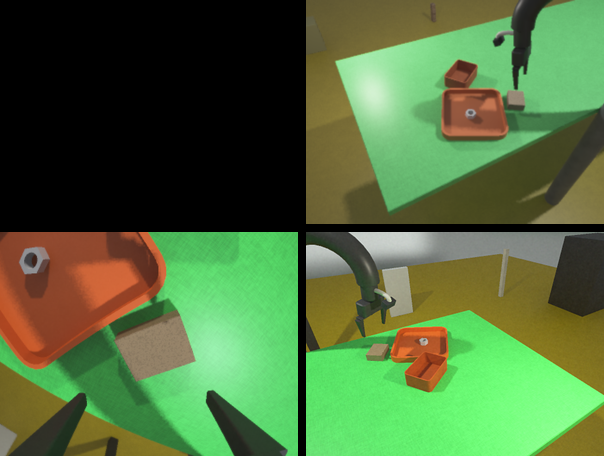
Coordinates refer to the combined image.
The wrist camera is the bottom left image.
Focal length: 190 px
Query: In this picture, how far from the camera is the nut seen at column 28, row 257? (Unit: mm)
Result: about 188 mm
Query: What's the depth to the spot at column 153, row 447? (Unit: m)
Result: about 1.45 m
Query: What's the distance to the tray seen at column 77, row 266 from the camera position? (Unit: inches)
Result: about 8 in
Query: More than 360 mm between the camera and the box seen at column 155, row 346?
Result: no
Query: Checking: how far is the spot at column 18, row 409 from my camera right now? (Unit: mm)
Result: about 1325 mm
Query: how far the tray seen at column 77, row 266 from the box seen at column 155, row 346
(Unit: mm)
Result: about 134 mm
